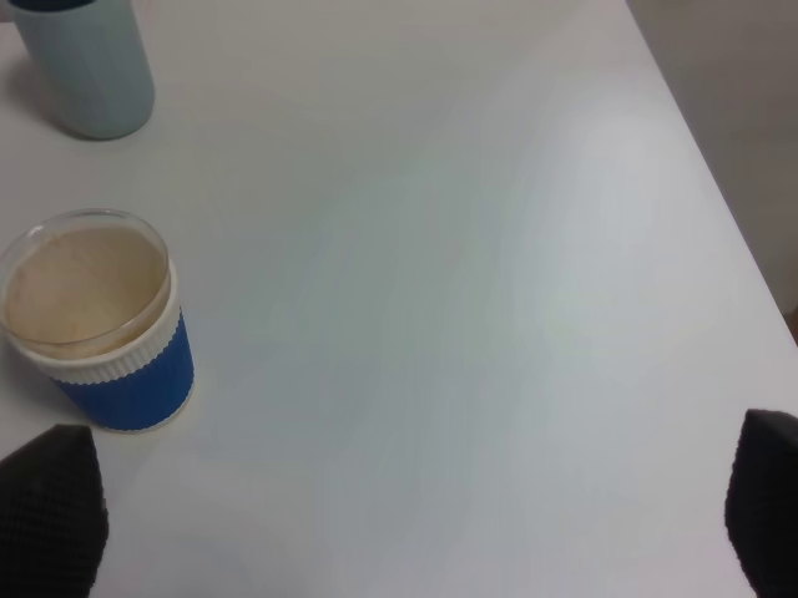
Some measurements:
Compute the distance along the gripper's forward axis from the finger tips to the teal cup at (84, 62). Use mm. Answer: About 377 millimetres.
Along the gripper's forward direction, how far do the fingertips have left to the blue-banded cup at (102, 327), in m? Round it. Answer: About 0.19 metres.
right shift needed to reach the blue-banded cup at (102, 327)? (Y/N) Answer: N.
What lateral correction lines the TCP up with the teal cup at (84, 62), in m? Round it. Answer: Left by 0.18 metres.
